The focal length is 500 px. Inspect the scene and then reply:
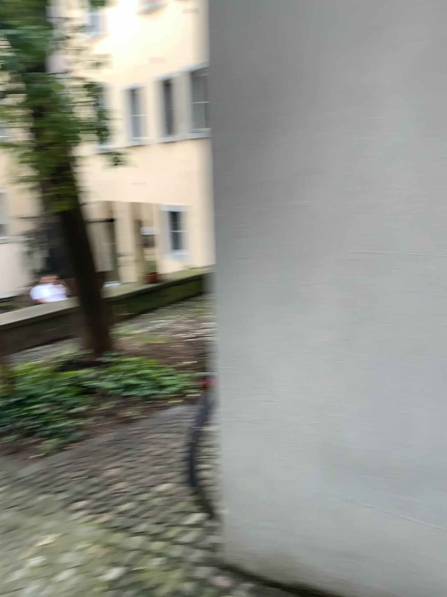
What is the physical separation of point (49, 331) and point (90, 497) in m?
2.41

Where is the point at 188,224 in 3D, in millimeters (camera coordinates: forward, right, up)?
(1723, -118, 235)

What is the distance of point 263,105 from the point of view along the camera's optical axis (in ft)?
4.94

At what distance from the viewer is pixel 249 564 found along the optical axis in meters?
1.95

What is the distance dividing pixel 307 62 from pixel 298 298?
0.69 meters

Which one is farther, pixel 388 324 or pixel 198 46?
pixel 198 46

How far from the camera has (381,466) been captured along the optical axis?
1.58m

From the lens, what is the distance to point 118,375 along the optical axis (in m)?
4.54

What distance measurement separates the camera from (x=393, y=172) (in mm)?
1367

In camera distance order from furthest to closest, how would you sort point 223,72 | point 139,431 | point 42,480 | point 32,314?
point 32,314 → point 139,431 → point 42,480 → point 223,72

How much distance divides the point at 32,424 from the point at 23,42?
2560 millimetres

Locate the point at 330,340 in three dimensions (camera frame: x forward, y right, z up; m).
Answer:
(1.57, 0.34, -0.15)

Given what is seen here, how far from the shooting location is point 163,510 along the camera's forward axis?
251cm

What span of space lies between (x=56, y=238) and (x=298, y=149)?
12.2 feet

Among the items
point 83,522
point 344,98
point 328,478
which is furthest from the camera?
point 83,522

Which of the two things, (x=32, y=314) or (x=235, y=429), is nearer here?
(x=235, y=429)

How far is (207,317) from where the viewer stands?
5.88 feet

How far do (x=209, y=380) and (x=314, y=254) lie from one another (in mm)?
631

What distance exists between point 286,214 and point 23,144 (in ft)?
8.54

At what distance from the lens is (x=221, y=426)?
1.86 meters

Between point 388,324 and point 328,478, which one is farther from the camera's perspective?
point 328,478

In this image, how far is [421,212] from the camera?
135cm

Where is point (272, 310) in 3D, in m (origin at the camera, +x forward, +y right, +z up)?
(1.65, 0.17, -0.06)
